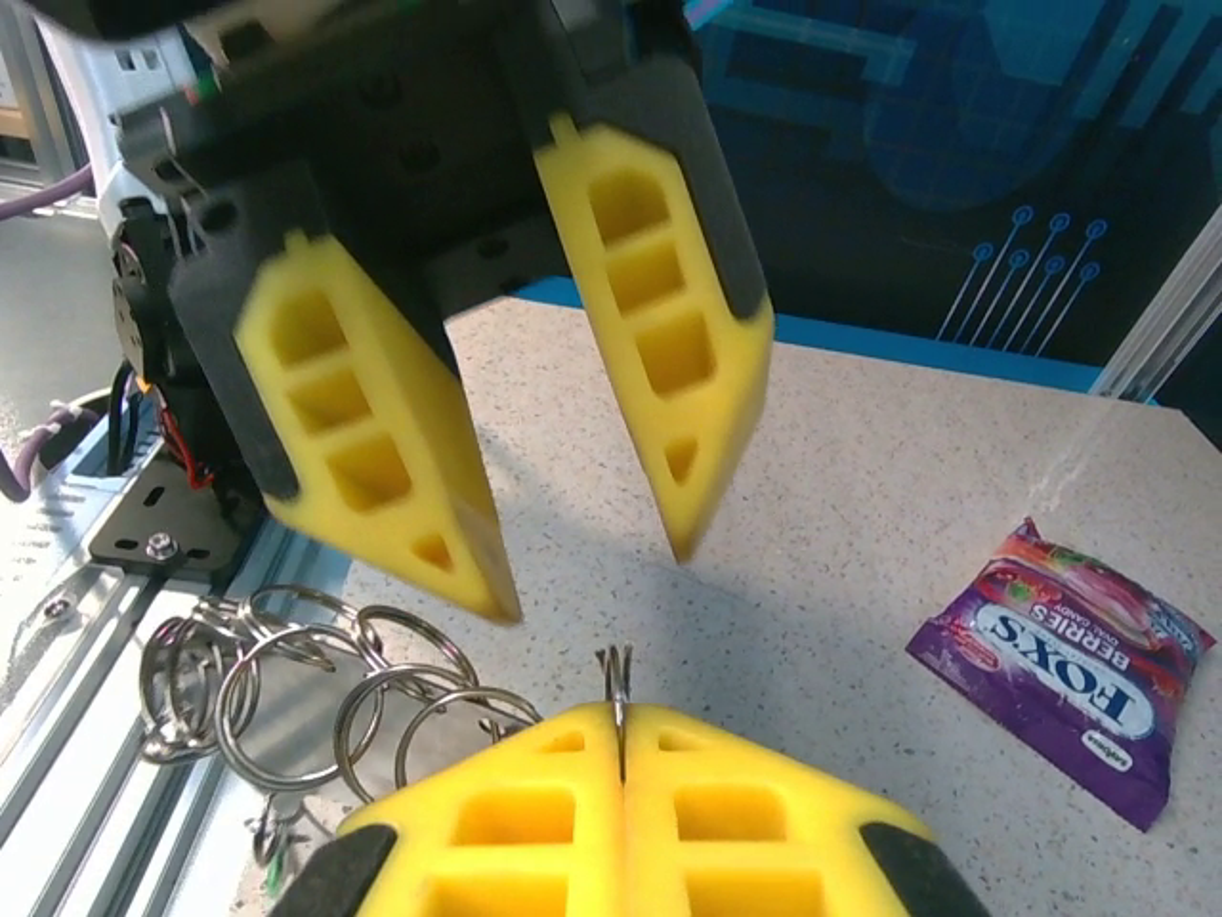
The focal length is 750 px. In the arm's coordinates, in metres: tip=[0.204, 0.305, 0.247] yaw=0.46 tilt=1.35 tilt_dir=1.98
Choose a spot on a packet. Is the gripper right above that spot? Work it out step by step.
Packet: at (1079, 660)
Where the gripper would land: below the picture
Gap right in the picture ~ 0.299 m
Gap up in the picture ~ 0.199 m
Picture right, in the arm's axes = (cos(yaw), sin(yaw)) = (cos(0.46), sin(0.46)) = (0.896, 0.444)
Picture up, in the arm's axes = (-sin(yaw), cos(yaw)) = (-0.444, 0.896)
Move = gap right * picture right + gap up * picture up = 0.299 * (0.896, 0.444) + 0.199 * (-0.444, 0.896) = (0.180, 0.311) m
New position = tip + move = (0.204, 0.305) + (0.180, 0.311) = (0.384, 0.616) m
Length of the move = sqrt(0.180**2 + 0.311**2) = 0.359 m
Lined up (within 0.02 m)? 0.359 >= 0.02, so no
